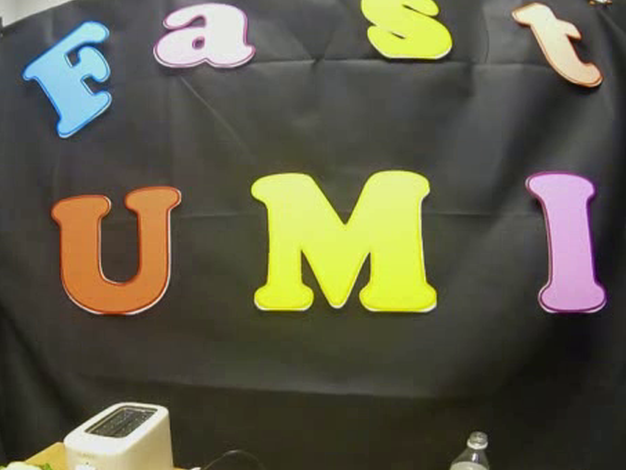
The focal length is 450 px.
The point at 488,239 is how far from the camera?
Approx. 79.3 cm
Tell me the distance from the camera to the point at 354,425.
Approx. 76.8 cm
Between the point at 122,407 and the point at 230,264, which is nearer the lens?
The point at 122,407
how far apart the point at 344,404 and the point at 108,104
Approx. 85.6 cm
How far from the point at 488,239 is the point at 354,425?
Approx. 46.8 cm
